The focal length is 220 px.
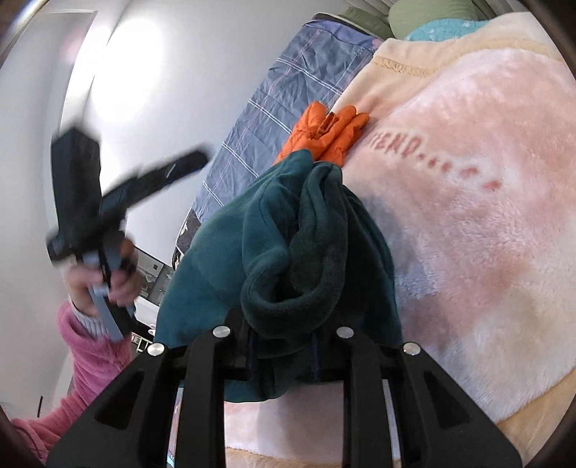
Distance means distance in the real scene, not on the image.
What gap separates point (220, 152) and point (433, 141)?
1310 mm

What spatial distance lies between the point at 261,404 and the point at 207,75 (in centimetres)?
158.3

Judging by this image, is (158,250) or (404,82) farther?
(158,250)

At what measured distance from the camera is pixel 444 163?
143 mm

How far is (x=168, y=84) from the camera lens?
3.594ft

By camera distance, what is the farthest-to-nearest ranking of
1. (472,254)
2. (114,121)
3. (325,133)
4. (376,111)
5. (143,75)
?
1. (114,121)
2. (143,75)
3. (376,111)
4. (325,133)
5. (472,254)

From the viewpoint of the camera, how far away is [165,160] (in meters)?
1.412

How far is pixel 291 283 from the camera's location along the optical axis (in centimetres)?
9.4

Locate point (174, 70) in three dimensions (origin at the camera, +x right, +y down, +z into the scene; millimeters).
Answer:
(-756, -1120, 1040)

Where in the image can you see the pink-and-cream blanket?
(497,252)

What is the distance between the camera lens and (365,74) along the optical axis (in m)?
0.509

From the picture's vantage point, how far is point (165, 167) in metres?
0.154

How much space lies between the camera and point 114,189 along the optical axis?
0.126 metres

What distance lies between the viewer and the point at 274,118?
105.6cm

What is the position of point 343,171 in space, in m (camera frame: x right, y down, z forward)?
(0.094, -0.105, 0.343)

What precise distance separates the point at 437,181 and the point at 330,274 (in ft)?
0.439

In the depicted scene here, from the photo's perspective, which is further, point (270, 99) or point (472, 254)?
point (270, 99)

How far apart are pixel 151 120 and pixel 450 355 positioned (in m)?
1.835
